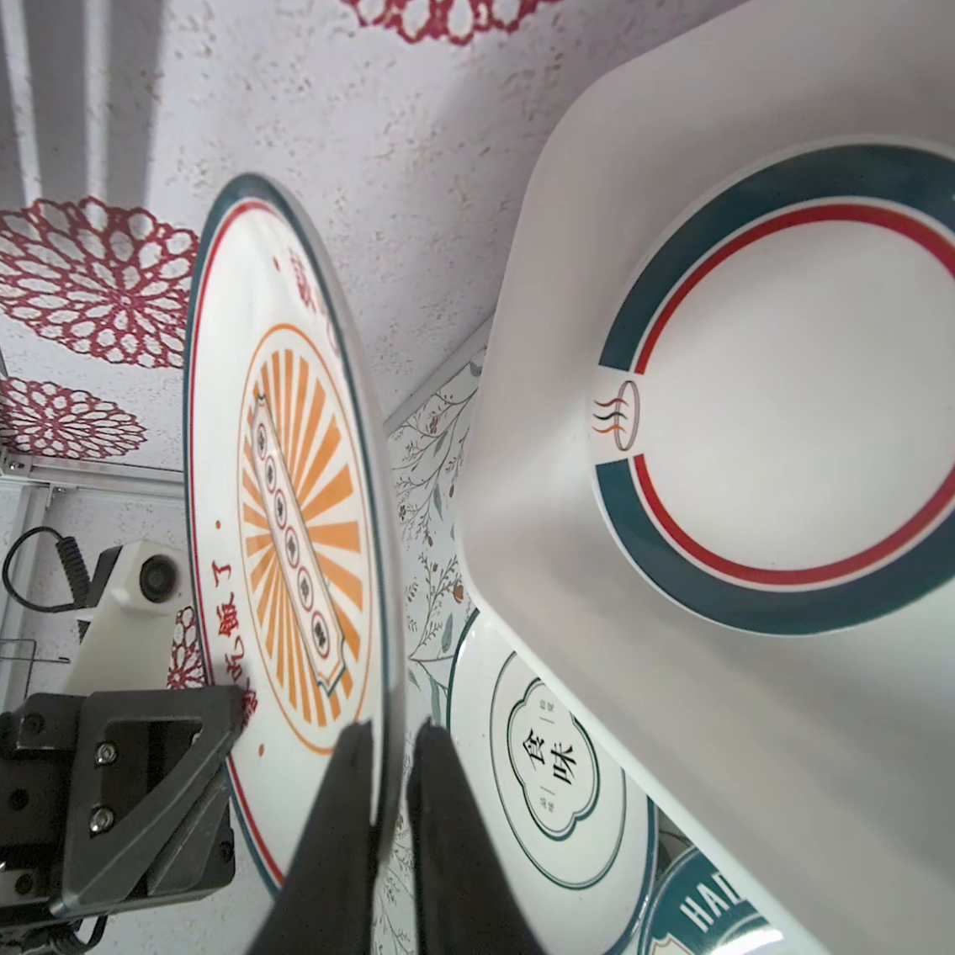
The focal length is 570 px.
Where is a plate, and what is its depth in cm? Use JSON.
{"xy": [832, 374], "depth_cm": 21.6}
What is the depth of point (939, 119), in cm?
19.4
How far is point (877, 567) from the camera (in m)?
0.195
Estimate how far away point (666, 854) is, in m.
0.252
